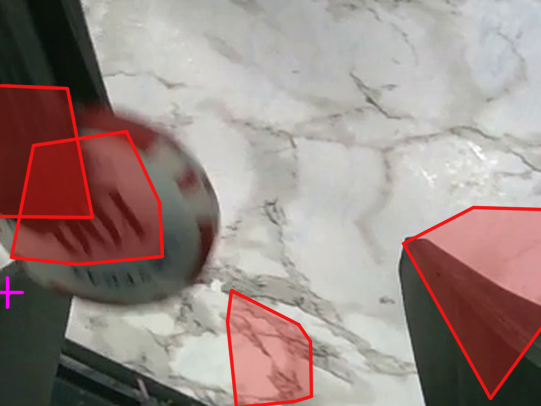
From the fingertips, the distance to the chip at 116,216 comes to 5.1 centimeters.
